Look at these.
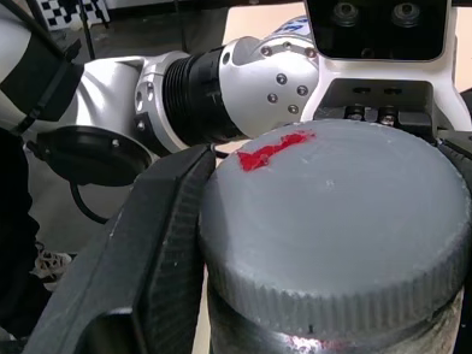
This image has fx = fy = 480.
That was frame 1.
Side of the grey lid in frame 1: right.
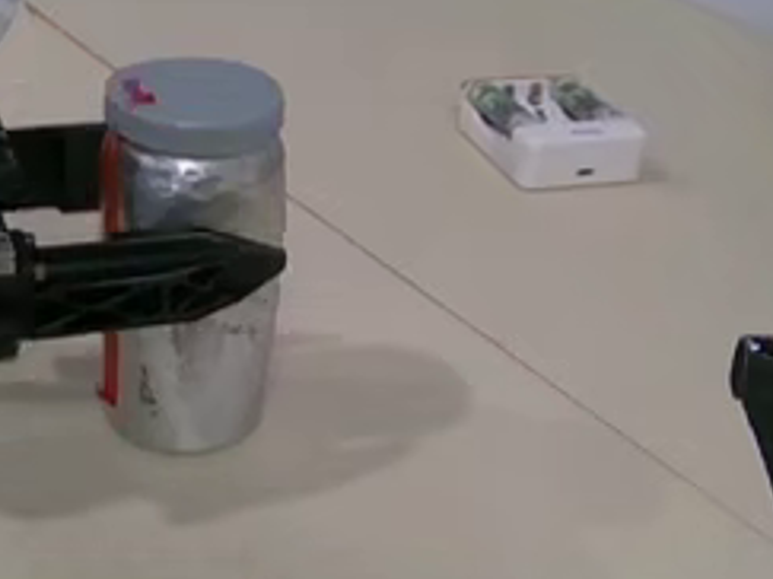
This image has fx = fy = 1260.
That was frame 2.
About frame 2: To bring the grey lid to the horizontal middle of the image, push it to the right.
